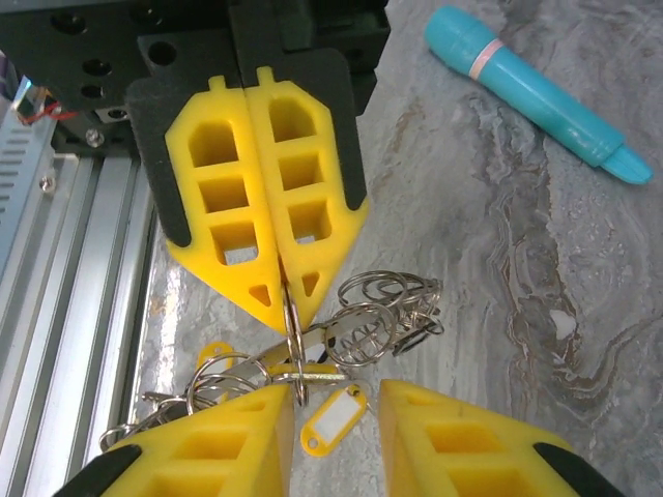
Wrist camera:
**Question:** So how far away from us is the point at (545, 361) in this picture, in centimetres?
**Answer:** The depth is 27.4 centimetres.

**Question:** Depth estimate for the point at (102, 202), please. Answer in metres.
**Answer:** Somewhere near 0.310 metres.

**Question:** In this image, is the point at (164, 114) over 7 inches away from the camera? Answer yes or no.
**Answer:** No.

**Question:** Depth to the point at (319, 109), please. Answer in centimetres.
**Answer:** It's about 9.9 centimetres away.

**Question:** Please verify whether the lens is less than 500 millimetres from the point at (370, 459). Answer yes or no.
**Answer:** Yes.

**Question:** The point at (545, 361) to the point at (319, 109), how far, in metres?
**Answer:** About 0.255 metres apart.

